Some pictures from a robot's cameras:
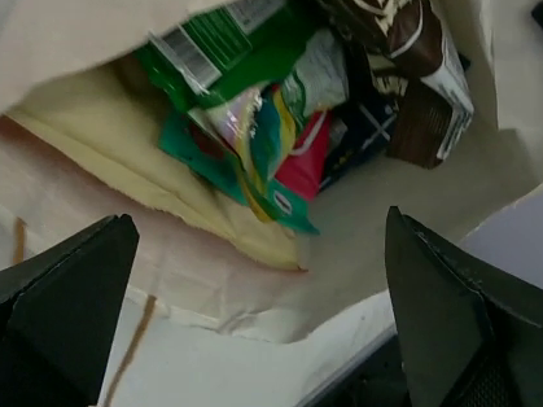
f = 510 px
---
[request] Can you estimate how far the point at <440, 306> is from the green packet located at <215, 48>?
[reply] about 161 millimetres
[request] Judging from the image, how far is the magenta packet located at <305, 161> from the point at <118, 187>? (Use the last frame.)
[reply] about 121 millimetres
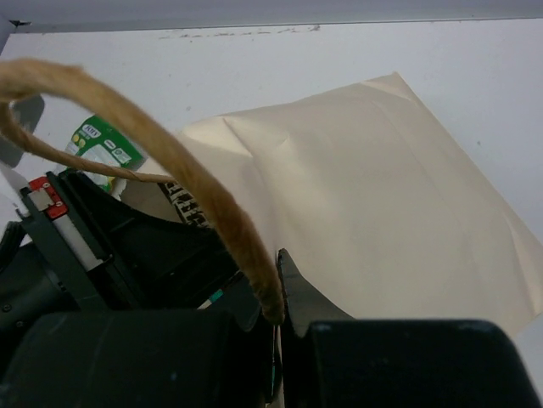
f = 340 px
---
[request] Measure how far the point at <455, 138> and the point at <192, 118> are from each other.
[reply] about 381 millimetres
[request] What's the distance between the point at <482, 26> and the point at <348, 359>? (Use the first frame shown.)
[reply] about 411 millimetres
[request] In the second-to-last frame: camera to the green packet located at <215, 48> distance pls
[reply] about 224 millimetres
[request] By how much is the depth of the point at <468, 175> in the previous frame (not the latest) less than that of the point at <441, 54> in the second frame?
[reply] 185 millimetres
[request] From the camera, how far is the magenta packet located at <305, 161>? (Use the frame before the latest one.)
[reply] about 315 millimetres
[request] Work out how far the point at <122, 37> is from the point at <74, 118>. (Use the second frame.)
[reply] about 178 millimetres
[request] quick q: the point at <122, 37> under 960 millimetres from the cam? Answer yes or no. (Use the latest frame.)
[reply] yes
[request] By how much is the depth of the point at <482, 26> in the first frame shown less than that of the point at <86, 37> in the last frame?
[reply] 427 millimetres
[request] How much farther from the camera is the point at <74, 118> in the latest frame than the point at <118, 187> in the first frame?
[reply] 344 millimetres
